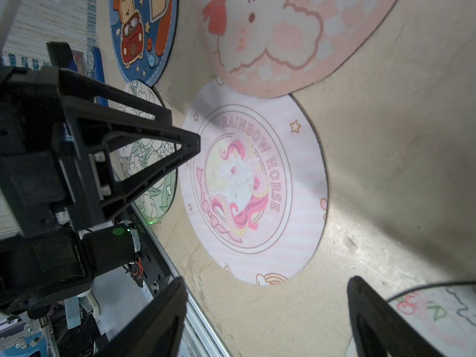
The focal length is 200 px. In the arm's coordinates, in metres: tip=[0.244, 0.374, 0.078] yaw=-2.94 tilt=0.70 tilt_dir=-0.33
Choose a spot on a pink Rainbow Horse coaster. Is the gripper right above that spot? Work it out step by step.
Pink Rainbow Horse coaster: at (253, 181)
Going straight down, the gripper lands at: (319, 242)
Offset right in the image ≈ -0.061 m
Offset up in the image ≈ 0.036 m
Image right, in the arm's axes = (cos(yaw), sin(yaw)) = (cos(-2.94), sin(-2.94)) = (-0.980, -0.200)
Image up, in the arm's axes = (-sin(yaw), cos(yaw)) = (0.200, -0.980)
Move = offset right · image right + offset up · image up = -0.061 · (-0.980, -0.200) + 0.036 · (0.200, -0.980) = (0.067, -0.023) m
New position = tip + move = (0.244, 0.374) + (0.067, -0.023) = (0.311, 0.351) m
Distance to move = √(0.067² + (-0.023)²) = 0.071 m
Lined up (within 0.02 m)? 0.071 ≥ 0.02, so no
